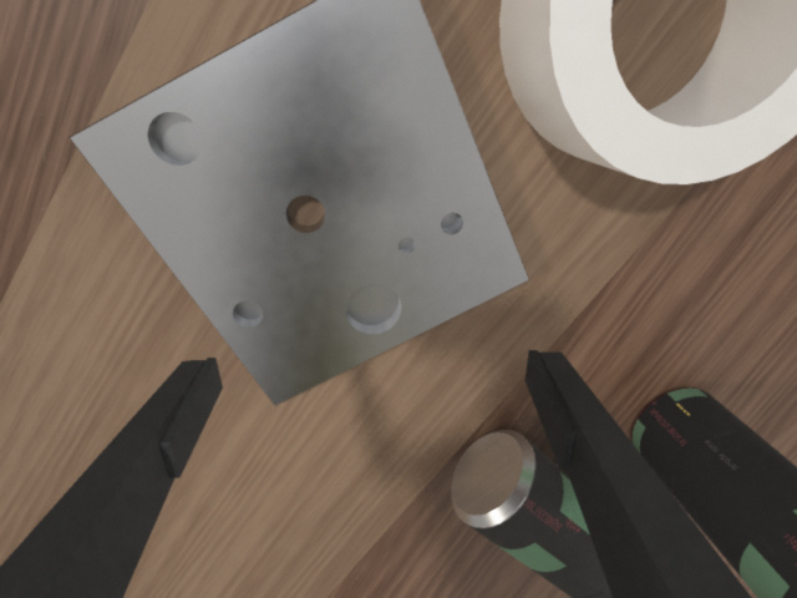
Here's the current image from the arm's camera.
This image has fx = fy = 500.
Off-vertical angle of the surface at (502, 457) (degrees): 0°
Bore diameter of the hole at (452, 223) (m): 0.01 metres
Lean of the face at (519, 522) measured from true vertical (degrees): 88°
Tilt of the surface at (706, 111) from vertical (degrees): 0°
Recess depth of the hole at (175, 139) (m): 0.01 metres
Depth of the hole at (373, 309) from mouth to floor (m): 0.01 metres
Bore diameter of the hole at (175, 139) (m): 0.02 metres
